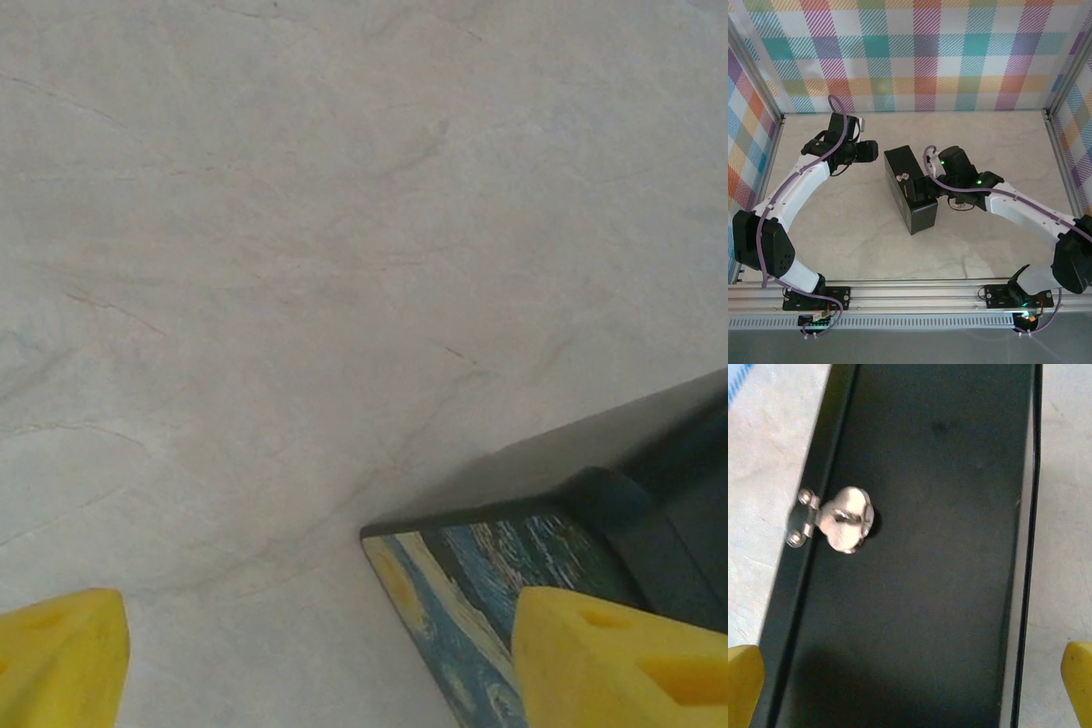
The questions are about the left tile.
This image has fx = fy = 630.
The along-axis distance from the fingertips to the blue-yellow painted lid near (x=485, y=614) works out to 7 cm.
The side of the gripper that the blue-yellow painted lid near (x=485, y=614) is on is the right.
